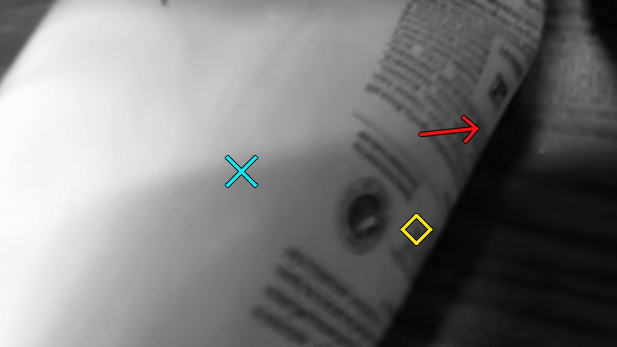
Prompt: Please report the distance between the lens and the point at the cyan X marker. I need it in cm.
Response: 5.4 centimeters

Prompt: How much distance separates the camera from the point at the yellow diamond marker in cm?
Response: 6.5 centimeters

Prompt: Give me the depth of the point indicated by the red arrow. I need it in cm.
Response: 7.1 centimeters

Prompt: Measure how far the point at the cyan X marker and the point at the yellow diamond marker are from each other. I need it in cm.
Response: 2.5 centimeters

